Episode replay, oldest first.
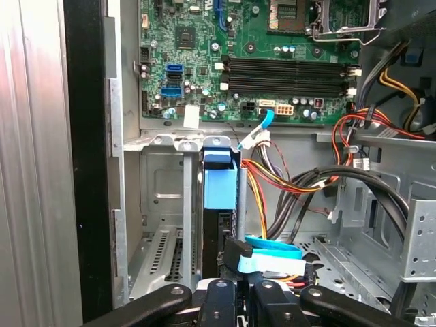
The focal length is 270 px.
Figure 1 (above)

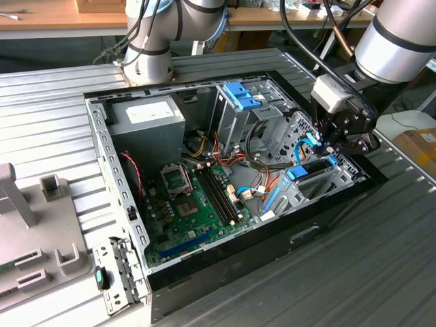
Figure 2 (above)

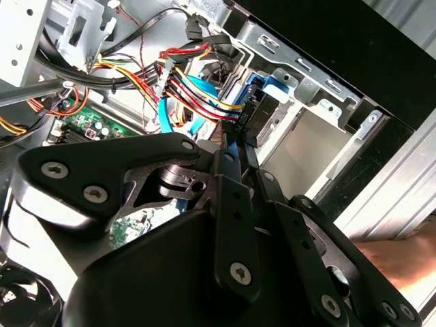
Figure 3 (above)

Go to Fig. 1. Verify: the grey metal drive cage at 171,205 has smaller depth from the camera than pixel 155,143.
nope
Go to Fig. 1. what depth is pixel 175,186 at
approx. 33 centimetres
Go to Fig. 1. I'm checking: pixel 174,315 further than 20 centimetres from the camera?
nope
